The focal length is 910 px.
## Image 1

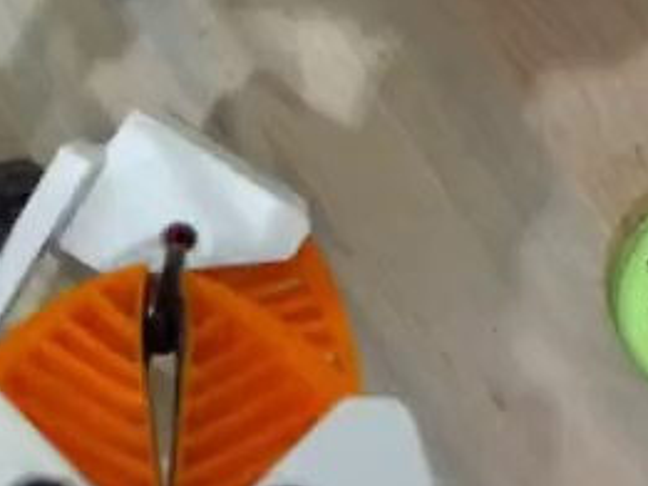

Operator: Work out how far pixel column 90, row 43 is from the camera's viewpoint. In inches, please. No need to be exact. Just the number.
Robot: 15
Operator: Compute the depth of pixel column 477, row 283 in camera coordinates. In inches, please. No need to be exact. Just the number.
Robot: 16
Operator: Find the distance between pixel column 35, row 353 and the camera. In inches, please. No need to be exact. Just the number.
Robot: 6
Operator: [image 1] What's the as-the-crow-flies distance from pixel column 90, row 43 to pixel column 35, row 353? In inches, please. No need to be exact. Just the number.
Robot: 11
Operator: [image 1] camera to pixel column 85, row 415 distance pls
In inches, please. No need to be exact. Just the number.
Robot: 5
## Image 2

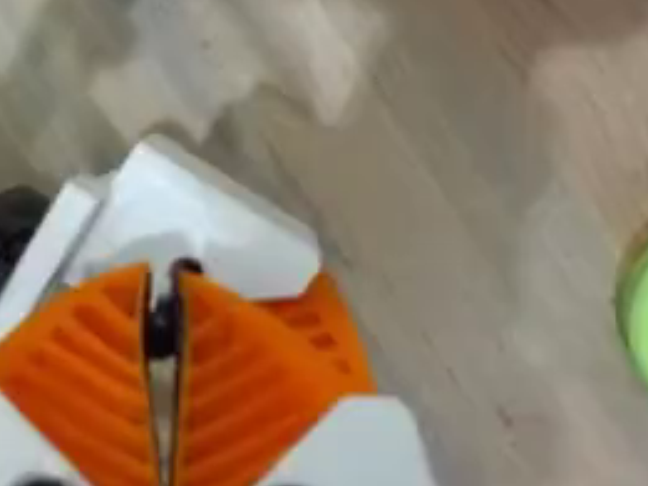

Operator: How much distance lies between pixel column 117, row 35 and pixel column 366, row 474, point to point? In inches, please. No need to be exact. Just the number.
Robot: 11
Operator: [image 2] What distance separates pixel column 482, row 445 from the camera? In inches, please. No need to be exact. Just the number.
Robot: 16
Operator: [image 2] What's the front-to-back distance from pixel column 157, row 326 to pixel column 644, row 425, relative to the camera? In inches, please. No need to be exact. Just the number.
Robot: 9
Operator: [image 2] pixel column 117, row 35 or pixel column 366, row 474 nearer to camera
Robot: pixel column 366, row 474
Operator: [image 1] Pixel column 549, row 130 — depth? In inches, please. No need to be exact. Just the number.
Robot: 15
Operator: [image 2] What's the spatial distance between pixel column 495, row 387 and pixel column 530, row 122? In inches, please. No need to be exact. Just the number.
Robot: 4
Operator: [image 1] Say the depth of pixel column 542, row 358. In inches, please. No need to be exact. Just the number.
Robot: 16
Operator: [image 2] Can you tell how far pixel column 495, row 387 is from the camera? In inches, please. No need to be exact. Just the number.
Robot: 16
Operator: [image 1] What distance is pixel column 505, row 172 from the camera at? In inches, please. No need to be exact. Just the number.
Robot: 15
